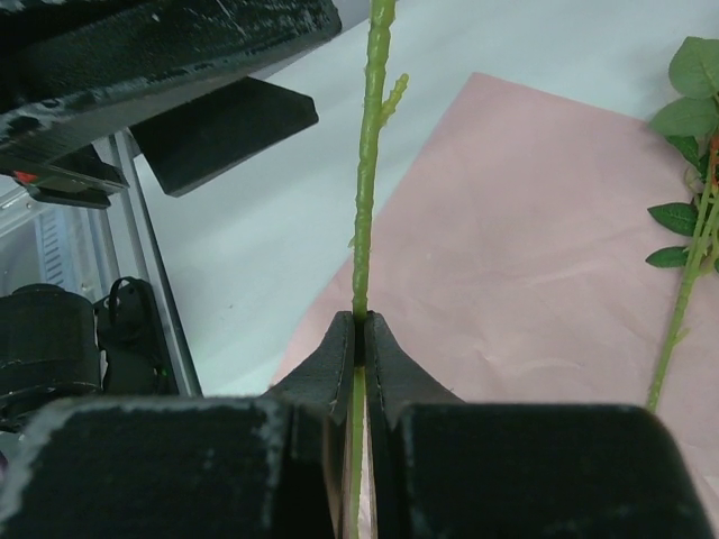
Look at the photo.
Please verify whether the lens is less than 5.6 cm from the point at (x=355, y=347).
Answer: no
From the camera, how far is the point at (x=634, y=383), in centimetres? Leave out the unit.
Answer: 29.0
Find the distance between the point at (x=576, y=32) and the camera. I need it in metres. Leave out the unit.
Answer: 0.412
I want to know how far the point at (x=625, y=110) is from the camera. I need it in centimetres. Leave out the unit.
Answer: 36.8
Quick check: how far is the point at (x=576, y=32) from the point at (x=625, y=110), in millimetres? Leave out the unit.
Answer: 102
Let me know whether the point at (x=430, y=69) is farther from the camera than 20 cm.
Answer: yes
